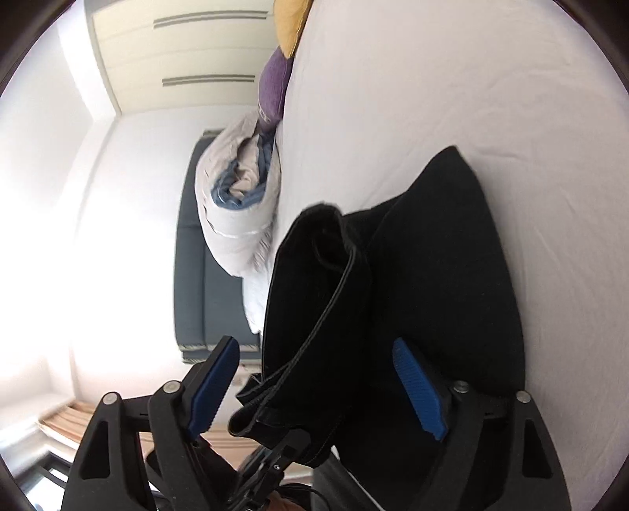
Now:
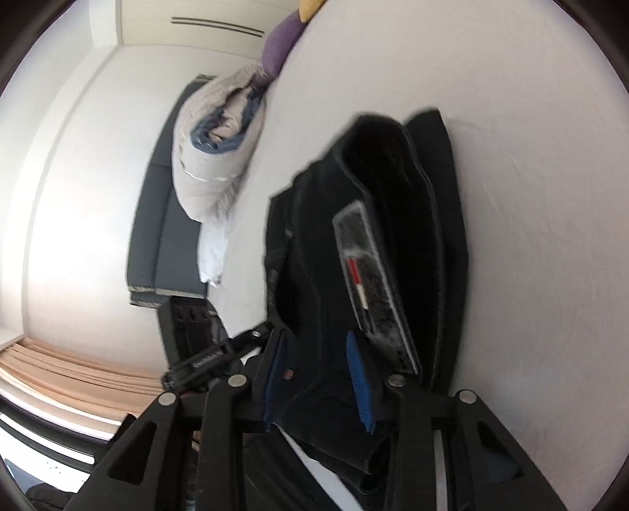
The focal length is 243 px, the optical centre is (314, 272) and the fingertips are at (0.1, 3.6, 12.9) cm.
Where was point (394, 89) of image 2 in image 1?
[408, 119]
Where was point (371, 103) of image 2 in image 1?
[387, 138]
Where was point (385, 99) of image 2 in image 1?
[402, 132]
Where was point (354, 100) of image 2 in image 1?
[367, 136]
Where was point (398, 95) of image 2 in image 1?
[416, 125]
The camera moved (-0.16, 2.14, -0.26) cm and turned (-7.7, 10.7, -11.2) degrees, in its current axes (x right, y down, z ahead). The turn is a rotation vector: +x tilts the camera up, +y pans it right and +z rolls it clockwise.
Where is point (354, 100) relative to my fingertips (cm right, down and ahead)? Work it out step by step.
In image 1: (367, 136)
Lens distortion: too large to triangulate
Depth by eye ≈ 22.3 cm
Right of the camera ≈ 4.5 cm
Down from the camera ≈ -19.7 cm
From the fingertips = (right, down, depth) − fingertips = (4.5, -19.7, 22.3) − (0.1, 3.6, 12.9) = (4.4, -23.3, 9.4) cm
Between the fingers? no
